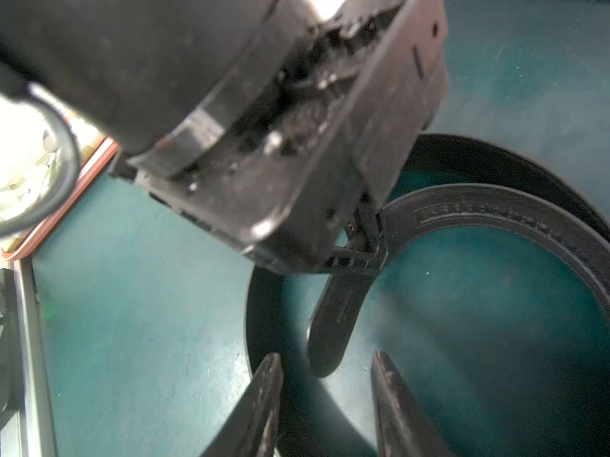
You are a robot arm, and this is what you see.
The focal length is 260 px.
**Question:** If you stretched a string from the surface at <540, 98> straight to the surface at <117, 187>, how long would it be?
**Answer:** ~43.3 cm.

**Question:** Need depth of the surface at <510, 61> from the camera.
**Answer:** ~18.3 cm.

**Question:** What's the camera depth reading for the surface at <25, 266>?
**Answer:** ~34.2 cm.

**Question:** I'd like the distance from the camera to the surface at <117, 187>.
**Answer:** ~33.6 cm.

**Question:** Say the depth of the surface at <48, 183>.
**Answer:** ~37.1 cm.

**Question:** Give me the depth of the surface at <540, 98>.
**Answer:** ~16.4 cm.

**Question:** What's the distance to the surface at <175, 281> from the camera position?
**Answer:** ~23.2 cm.

**Question:** What is the depth value of the surface at <29, 318>?
**Answer:** ~29.3 cm.

